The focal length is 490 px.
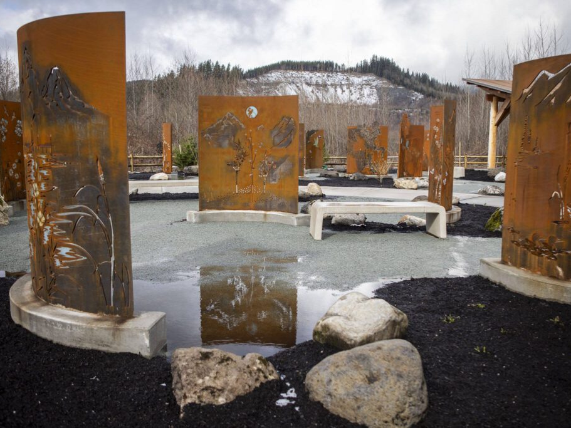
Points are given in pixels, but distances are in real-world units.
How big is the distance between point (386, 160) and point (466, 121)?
2055 cm

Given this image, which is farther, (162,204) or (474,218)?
(162,204)

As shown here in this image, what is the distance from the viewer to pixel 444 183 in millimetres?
8761

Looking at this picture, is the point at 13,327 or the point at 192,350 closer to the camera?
the point at 192,350

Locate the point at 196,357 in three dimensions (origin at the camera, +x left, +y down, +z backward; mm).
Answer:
(522, 843, -2871)

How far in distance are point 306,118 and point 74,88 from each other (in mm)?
35422

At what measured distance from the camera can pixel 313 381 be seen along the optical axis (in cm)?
281

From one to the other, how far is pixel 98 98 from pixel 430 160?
7052 millimetres

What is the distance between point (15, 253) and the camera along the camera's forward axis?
22.5ft

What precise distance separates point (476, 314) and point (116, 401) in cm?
280

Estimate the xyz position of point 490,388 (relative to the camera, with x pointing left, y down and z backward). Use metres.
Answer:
(-1.20, 1.02, -2.82)

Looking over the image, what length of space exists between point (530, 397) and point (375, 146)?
18.7 meters

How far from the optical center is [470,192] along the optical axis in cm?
1524

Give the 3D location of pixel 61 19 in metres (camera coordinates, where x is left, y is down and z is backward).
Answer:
(1.52, -1.32, -3.34)

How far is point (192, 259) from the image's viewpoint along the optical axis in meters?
6.43

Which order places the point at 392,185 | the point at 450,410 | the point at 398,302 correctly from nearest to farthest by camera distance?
the point at 450,410 → the point at 398,302 → the point at 392,185

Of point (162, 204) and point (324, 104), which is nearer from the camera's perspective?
point (162, 204)

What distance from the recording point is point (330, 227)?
8998 millimetres

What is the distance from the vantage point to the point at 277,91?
181 feet

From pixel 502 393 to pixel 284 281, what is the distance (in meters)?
2.94

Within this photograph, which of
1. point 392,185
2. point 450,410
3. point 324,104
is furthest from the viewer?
point 324,104

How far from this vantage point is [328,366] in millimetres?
2807

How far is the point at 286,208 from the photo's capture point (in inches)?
371
